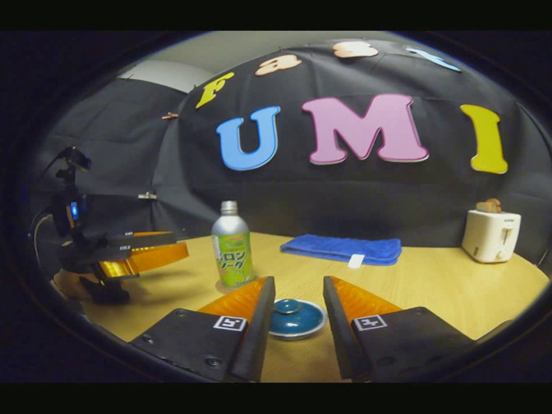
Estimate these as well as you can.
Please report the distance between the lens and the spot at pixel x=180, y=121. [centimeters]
about 90.2 cm
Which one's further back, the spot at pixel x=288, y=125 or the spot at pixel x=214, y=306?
the spot at pixel x=288, y=125
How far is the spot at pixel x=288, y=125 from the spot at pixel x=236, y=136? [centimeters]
about 25.5 cm
